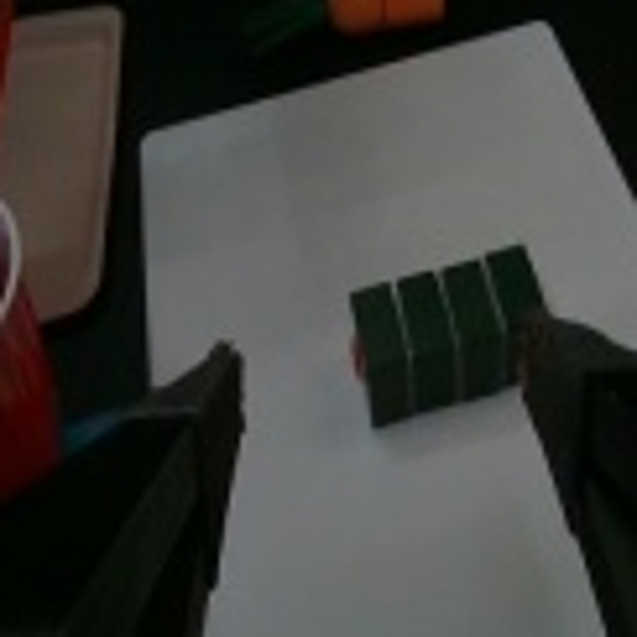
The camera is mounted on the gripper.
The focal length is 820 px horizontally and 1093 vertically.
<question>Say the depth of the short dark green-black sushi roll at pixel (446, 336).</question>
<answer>37.1 cm</answer>
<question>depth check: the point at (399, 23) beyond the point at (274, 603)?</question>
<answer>yes</answer>
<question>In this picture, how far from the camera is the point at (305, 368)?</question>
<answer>42.2 cm</answer>
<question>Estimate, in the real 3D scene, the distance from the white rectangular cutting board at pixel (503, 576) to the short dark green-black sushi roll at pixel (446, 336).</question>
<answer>8.2 cm</answer>
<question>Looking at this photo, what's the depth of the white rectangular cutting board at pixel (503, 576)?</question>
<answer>35.6 cm</answer>
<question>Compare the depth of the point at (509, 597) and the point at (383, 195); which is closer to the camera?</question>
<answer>the point at (509, 597)</answer>
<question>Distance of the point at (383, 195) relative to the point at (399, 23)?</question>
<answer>10.9 cm</answer>
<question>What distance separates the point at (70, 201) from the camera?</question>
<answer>50.1 cm</answer>
